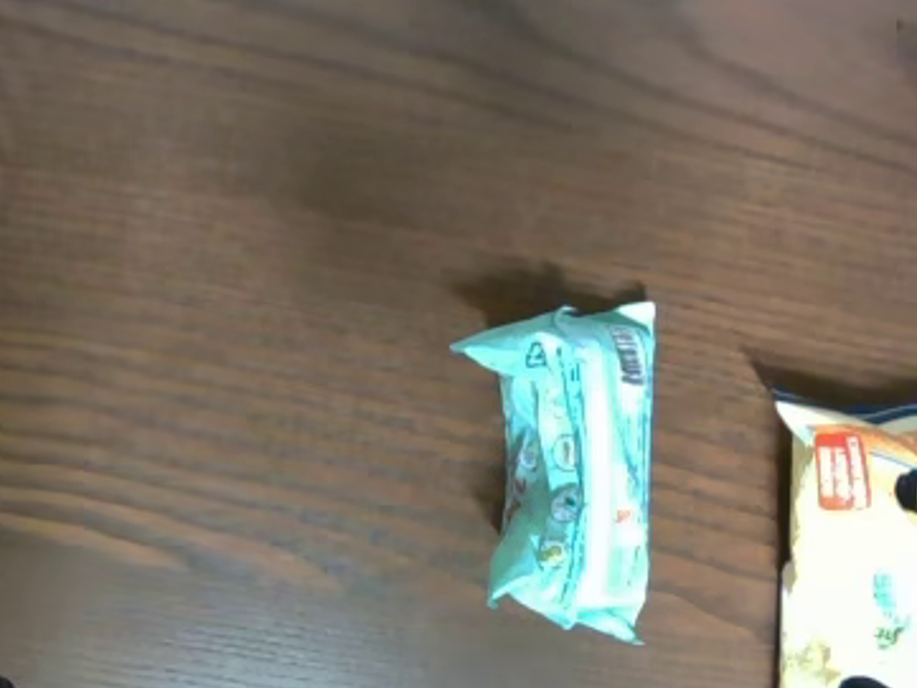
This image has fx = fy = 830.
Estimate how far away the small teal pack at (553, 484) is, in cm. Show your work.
Real size ≈ 10.7 cm
Opposite edges: (553, 313), (553, 620)
Size in pixels = 620 - 313 = 307 px
Depth = focal length · real size / size in pixels = 830 · 10.7 / 307 = 28.9 cm
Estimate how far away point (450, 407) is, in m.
0.321
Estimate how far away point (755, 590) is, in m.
0.323
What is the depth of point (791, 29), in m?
0.338
